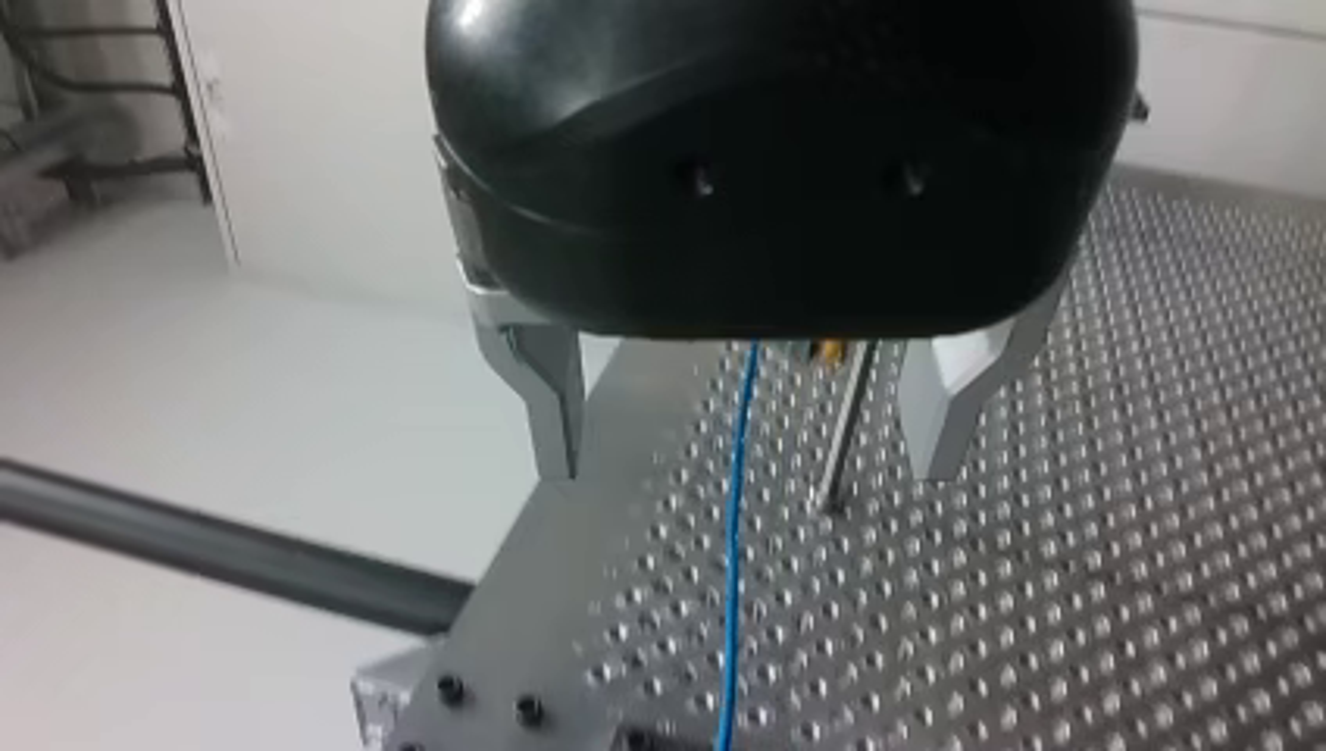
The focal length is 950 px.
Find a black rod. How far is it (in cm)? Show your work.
Location: (370, 589)
Edges: (221, 579), (236, 525)
Span in pixels = sqrt((236 - 221)**2 + (579 - 525)**2) = 56 px
Real span ~ 2.5 cm
Depth = focal length * real span / span in pixels = 950 * 2.5 / 56 = 42.4 cm
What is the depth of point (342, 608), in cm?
42.5
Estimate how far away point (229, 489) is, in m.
1.396
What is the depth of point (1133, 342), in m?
0.591
